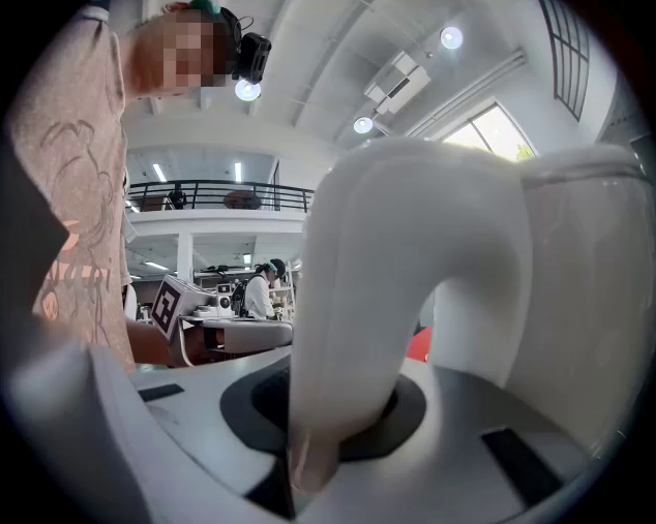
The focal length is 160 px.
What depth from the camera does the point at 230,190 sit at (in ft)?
9.170

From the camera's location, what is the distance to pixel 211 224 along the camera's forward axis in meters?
2.347

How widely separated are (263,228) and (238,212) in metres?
0.550

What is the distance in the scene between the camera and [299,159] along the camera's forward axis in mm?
3639

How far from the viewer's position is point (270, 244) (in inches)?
141.47

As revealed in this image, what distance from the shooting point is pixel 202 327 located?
0.120 metres

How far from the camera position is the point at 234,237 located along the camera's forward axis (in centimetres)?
298.7

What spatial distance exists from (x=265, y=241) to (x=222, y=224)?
3.378 feet

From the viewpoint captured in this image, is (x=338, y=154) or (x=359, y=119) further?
(x=338, y=154)

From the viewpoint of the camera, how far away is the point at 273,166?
3.924m

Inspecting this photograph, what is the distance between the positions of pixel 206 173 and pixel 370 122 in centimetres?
495.4

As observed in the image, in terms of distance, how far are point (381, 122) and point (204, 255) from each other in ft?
19.707

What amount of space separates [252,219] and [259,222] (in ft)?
0.424

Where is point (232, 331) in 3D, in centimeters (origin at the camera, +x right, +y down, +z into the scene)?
(-9.2, 6.7, 12.9)

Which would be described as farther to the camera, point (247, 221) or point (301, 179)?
point (301, 179)

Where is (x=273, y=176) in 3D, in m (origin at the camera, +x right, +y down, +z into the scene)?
(-1.564, -2.469, 4.013)

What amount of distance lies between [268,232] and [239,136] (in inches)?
107.71

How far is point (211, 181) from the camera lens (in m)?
2.570

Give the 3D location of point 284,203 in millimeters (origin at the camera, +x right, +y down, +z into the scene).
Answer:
(-989, -1325, 3305)

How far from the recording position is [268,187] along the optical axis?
3.178m
